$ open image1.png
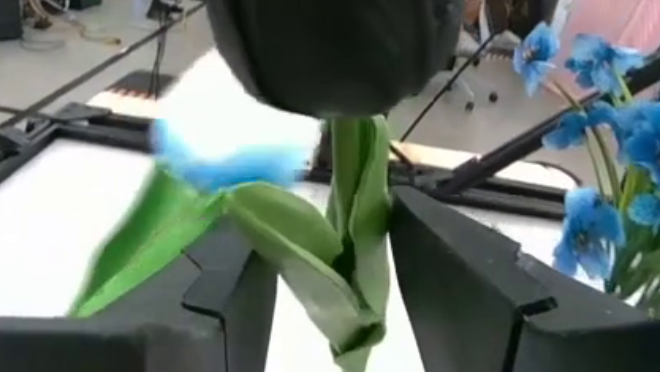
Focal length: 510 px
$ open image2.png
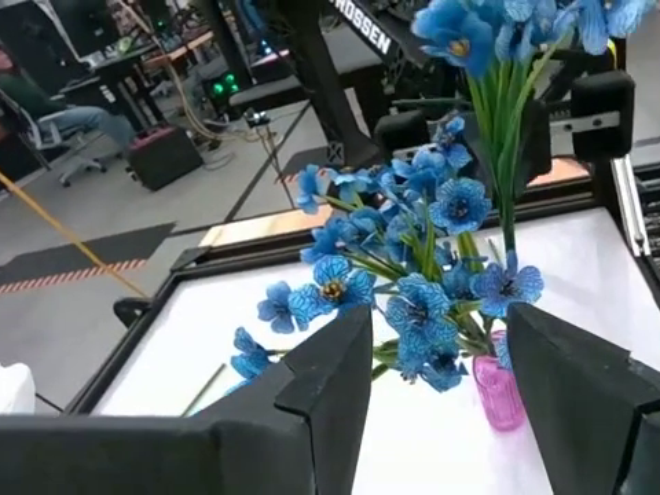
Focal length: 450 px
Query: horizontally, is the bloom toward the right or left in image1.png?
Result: right
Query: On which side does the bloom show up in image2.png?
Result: right
